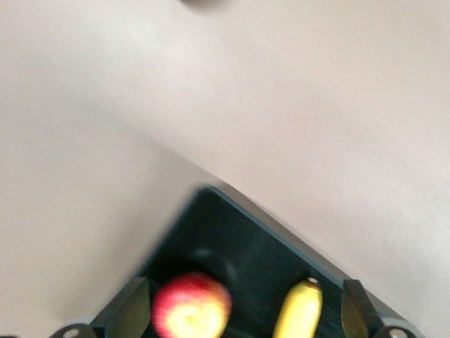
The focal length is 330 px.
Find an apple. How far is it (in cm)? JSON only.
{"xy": [192, 305], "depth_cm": 32.4}
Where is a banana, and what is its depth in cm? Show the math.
Pixel: (294, 330)
Edge pixels: (277, 322), (314, 332)
Size in the image = sqrt((314 - 277)**2 + (332 - 322)**2) = 38 px
Physical size ~ 4.1 cm
Distance = focal length * physical size / size in the image = 330 * 4.1 / 38 = 35.6 cm
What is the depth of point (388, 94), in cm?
36.8
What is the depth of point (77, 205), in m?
0.386
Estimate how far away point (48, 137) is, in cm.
37.8
